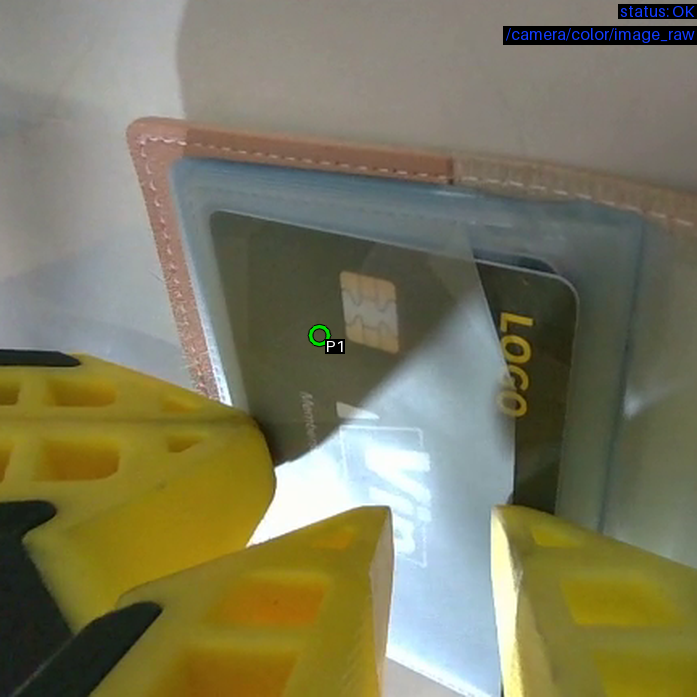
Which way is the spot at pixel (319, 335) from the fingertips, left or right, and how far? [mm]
Left 18 mm
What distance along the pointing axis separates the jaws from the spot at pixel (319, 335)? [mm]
11 mm
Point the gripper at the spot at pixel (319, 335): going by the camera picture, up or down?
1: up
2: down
1
